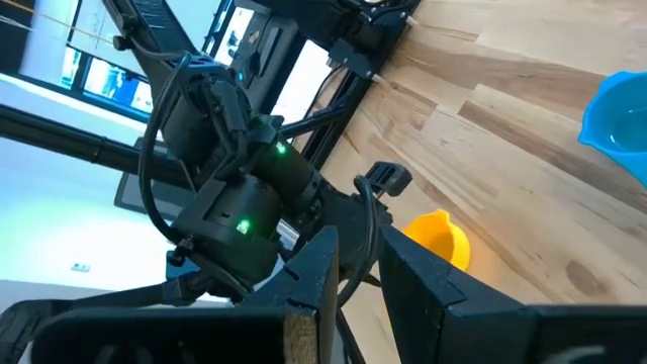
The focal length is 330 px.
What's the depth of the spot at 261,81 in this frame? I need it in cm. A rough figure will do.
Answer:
98 cm
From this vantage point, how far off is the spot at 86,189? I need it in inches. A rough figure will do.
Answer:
99 in
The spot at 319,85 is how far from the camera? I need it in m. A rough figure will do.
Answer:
0.77 m
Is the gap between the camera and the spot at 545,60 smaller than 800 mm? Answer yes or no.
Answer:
yes
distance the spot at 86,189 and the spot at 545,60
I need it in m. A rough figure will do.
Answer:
3.04 m
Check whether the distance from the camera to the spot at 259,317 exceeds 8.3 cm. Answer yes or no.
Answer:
no
